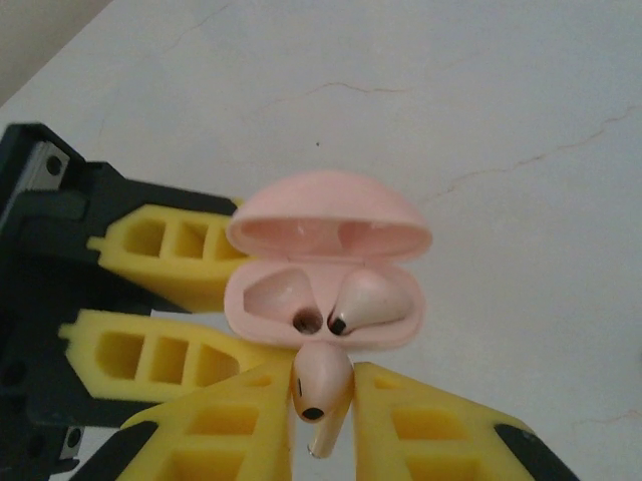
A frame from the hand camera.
- What's the range from the camera to the pink earbud @ (371, 300), in centimetres? Tell me briefly.
- The camera sees the pink earbud @ (371, 300) at a depth of 8cm.
